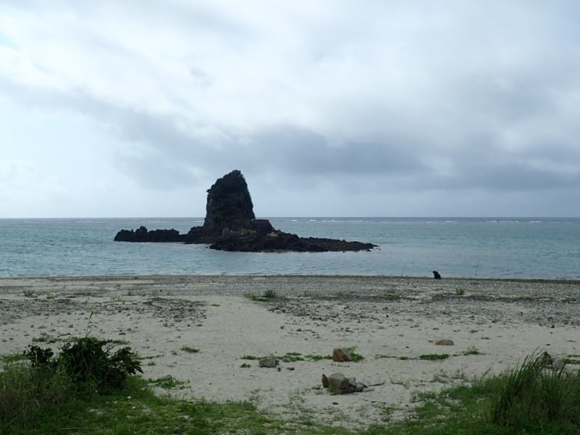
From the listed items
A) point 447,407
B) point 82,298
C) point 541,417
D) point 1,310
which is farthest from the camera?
point 82,298

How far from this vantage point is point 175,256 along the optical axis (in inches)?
2971

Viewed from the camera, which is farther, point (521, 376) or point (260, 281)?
point (260, 281)

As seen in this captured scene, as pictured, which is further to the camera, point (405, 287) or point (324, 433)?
point (405, 287)

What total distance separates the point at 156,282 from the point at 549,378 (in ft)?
114

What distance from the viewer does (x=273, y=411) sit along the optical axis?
10588mm

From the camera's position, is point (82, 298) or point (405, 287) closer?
point (82, 298)

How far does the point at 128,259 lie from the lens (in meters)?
68.7

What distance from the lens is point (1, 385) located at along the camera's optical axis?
9408 millimetres

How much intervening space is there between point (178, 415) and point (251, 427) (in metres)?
1.41

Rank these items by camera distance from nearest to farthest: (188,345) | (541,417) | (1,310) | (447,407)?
(541,417), (447,407), (188,345), (1,310)

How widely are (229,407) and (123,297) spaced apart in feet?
70.0

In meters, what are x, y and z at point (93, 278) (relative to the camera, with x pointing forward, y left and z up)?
(43.48, 16.33, -5.10)

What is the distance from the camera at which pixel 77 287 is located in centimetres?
3671

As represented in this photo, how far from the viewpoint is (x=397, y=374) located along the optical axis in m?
14.1

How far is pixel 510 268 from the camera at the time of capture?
5715 cm

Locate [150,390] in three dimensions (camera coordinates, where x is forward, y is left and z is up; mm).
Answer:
(11540, 3041, -3760)

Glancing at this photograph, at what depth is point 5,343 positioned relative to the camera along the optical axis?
16943mm

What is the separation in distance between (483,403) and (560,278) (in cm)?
4182

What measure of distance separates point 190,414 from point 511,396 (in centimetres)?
560

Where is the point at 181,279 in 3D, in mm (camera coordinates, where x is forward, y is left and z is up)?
(43765, 9038, -5152)

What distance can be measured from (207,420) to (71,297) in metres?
23.3

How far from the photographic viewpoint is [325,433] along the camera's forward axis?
912 centimetres
